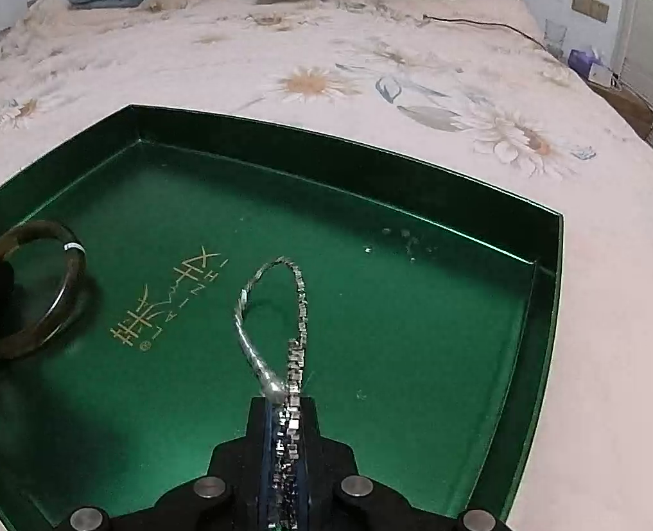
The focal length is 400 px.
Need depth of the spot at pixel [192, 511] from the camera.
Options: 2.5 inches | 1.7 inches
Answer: 2.5 inches
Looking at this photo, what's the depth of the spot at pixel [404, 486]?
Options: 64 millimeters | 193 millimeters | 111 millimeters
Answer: 111 millimeters
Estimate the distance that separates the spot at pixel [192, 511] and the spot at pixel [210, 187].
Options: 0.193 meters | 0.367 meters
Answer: 0.193 meters
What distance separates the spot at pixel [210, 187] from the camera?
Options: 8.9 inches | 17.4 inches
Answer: 8.9 inches
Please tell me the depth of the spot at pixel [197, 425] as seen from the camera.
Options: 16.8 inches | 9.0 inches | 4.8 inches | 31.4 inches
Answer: 4.8 inches
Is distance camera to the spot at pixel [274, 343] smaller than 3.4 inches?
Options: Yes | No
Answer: No
